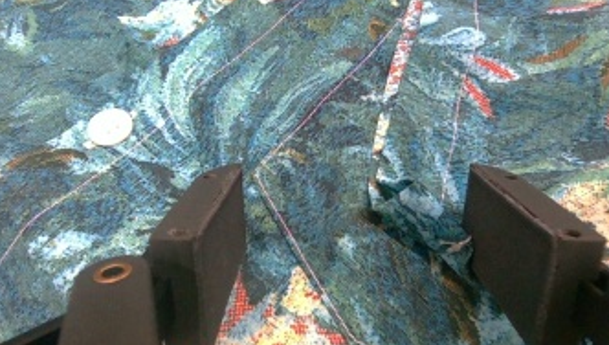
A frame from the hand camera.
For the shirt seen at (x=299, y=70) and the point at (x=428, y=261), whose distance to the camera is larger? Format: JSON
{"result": "shirt seen at (x=299, y=70)"}
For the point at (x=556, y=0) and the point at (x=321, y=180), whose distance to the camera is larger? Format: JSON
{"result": "point at (x=556, y=0)"}
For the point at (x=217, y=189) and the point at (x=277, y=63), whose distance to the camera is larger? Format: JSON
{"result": "point at (x=277, y=63)"}
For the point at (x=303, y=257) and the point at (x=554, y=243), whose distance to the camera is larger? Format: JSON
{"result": "point at (x=303, y=257)"}
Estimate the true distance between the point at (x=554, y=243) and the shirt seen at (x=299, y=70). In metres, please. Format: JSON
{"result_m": 0.109}
